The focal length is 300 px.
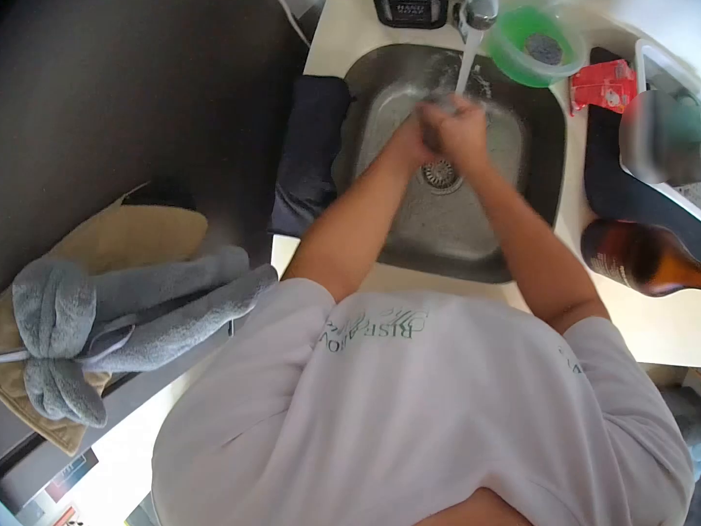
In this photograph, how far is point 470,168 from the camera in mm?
328

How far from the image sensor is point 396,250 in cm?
63.9

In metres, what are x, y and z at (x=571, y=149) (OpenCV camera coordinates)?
(0.344, -0.189, 0.355)

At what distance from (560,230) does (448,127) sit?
9.68 inches

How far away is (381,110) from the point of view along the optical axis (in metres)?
0.600

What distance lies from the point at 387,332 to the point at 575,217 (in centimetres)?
38.2

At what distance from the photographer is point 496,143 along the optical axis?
595mm

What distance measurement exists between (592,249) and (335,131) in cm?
45.1

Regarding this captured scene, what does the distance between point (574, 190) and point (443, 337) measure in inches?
14.39

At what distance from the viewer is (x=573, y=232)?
0.372 m

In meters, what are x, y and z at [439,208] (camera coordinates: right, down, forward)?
(0.191, -0.119, 0.623)

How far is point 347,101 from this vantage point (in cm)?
47.2

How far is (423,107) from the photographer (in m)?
0.346

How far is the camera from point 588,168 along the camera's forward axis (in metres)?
0.346

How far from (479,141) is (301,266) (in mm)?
259

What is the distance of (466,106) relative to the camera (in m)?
0.324

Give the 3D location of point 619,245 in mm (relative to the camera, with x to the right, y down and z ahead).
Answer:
(347, -29, 273)
